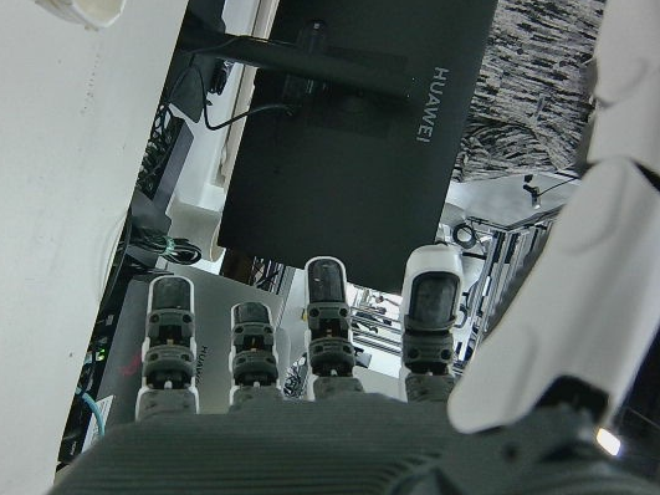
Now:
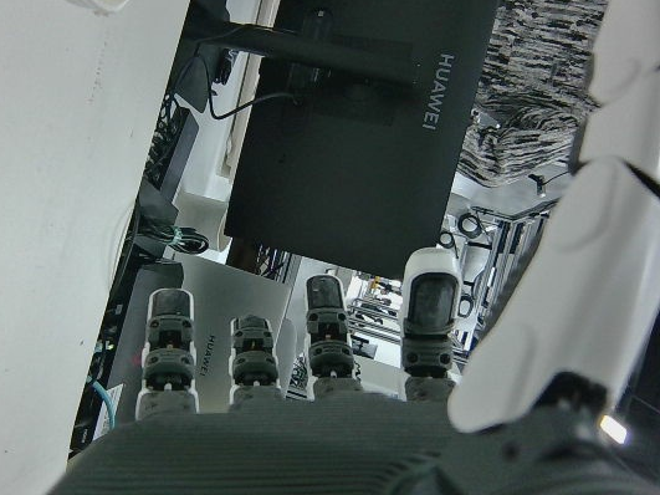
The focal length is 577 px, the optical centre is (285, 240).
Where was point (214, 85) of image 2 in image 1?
[209, 95]
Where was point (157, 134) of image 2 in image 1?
[150, 144]
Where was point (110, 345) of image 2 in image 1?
[100, 356]
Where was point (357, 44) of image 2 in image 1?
[352, 56]
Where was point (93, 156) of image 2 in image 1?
[85, 167]
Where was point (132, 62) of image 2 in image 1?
[125, 74]
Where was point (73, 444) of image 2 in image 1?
[62, 456]
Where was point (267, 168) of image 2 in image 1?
[261, 179]
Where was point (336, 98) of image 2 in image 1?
[330, 110]
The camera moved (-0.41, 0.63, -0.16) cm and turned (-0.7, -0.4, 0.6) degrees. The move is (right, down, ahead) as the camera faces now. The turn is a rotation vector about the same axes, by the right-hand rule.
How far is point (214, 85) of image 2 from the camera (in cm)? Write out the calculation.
Match in image 1: (209, 95)
Lens distortion: small
With the camera's turn undone = (209, 95) rotated by (0.7, 0.4, -0.6) degrees = (211, 88)
Shift in x = 211 - 214 = -3 px, too small to triangulate
Depth by eye ≈ 91.3 cm
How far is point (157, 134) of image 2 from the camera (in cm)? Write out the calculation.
Match in image 1: (150, 144)
Lens distortion: small
With the camera's turn undone = (150, 144) rotated by (0.7, 0.4, -0.6) degrees = (153, 138)
Shift in x = 153 - 157 = -4 px, too small to triangulate
Depth by eye ≈ 77.3 cm
